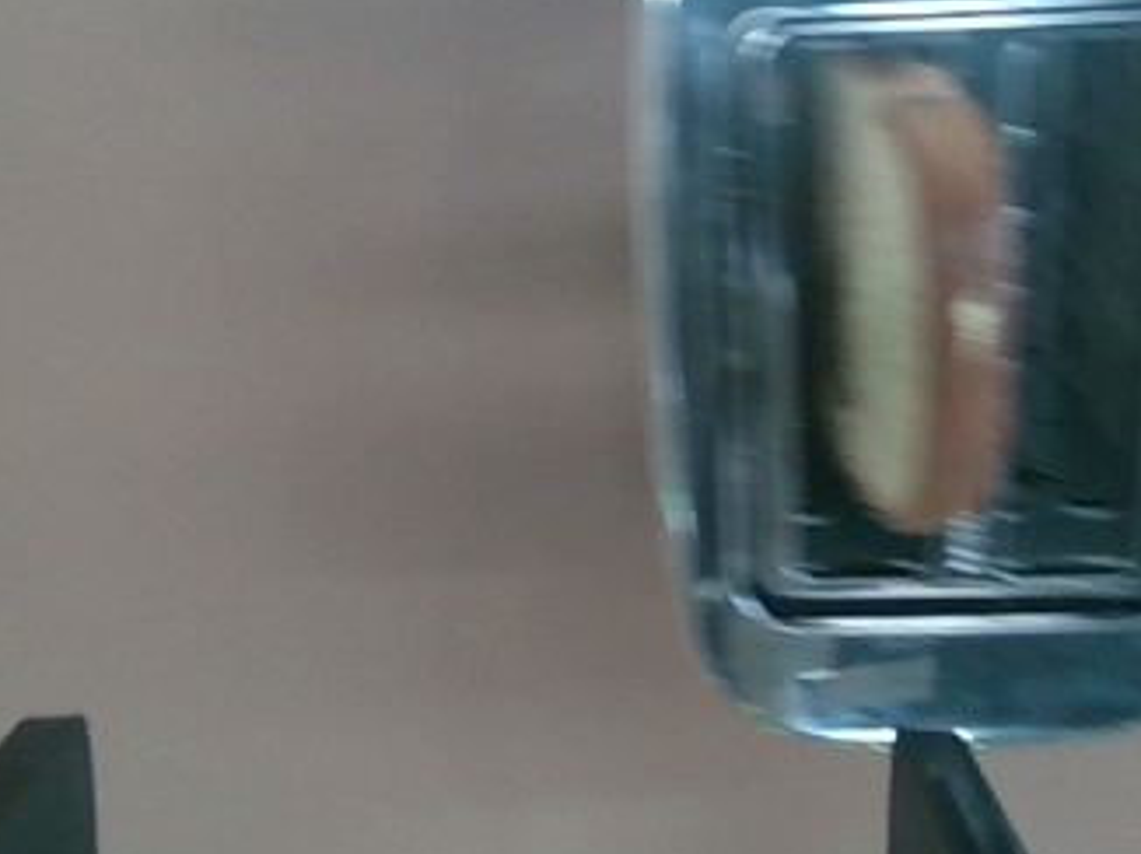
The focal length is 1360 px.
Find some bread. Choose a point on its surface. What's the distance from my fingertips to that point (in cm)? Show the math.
Where the fingertips would meet: pixel (508, 757), depth ≈ 16.4 cm
Bread: pixel (911, 232), depth ≈ 28.2 cm
Forward = object depth − fingertip depth = 28.2 − 16.4 = 11.8 cm
Right of the fingertips ≈ 7.6 cm
Down from the fingertips ≈ -6.6 cm
Total distance = √(forward² + right² + down²) = √(11.8² + 7.6² + (-6.6)²) = 15.5 cm
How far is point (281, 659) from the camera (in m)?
0.59
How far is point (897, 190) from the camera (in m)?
0.29
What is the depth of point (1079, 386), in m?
0.37
